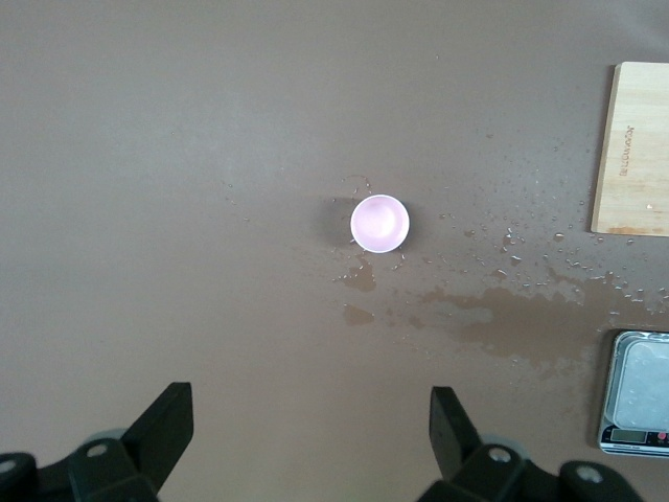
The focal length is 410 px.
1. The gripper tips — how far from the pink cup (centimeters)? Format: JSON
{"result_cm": 41.8}
